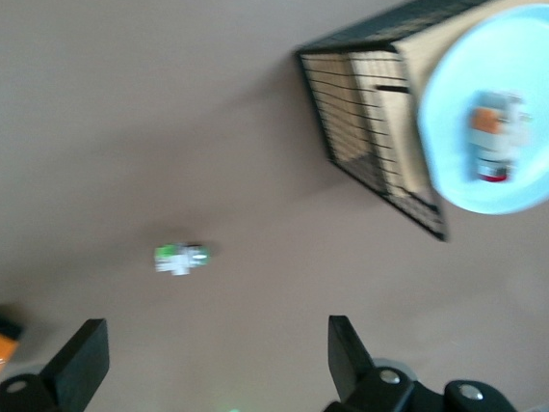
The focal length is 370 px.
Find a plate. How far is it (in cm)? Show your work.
Location: (501, 55)
Edge pixels: (483, 21), (483, 212)
Span in the image = 212 - 21 = 191 px
True span ≈ 17.4 cm
Depth = focal length × true span / span in the image = 370 × 17.4 / 191 = 33.7 cm
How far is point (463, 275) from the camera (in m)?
0.598
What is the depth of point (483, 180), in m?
0.360
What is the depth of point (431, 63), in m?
0.320
